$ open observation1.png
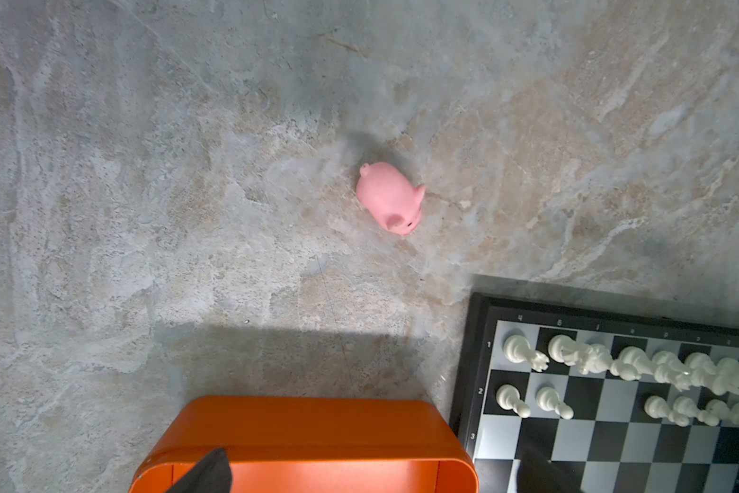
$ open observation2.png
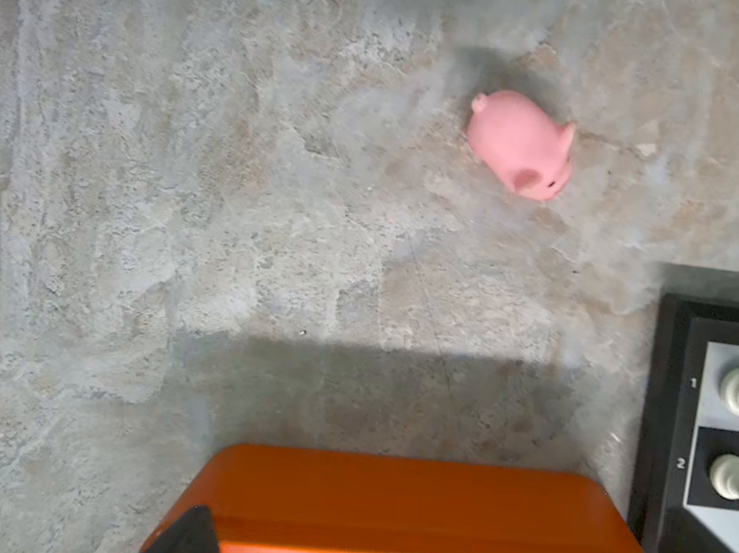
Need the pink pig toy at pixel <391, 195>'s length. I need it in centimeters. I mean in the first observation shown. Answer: 4.4 centimetres, roughly.
